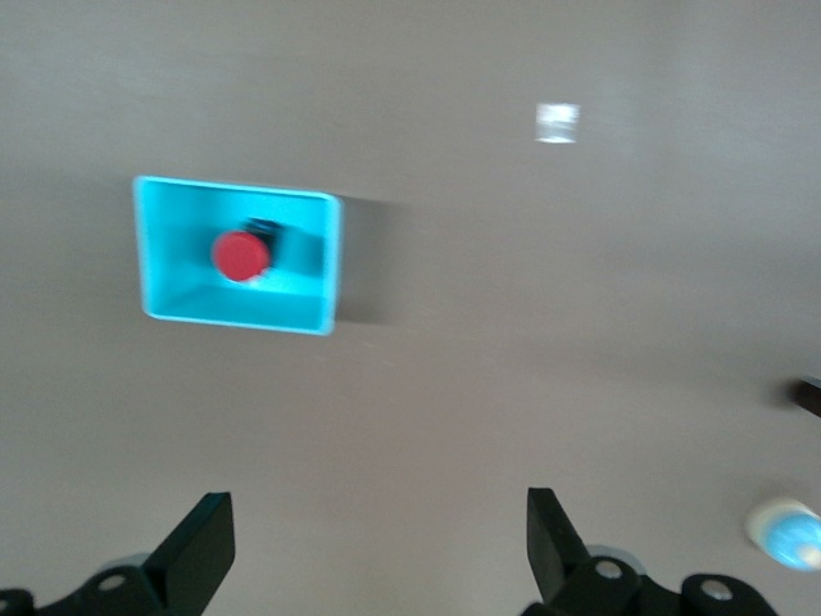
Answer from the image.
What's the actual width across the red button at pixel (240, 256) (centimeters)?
3.9 cm

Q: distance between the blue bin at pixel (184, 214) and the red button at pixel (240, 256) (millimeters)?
96 mm

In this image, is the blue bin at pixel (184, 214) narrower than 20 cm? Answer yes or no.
yes

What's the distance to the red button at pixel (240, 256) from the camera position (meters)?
0.360 m

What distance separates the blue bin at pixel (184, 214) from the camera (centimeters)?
41.5 cm

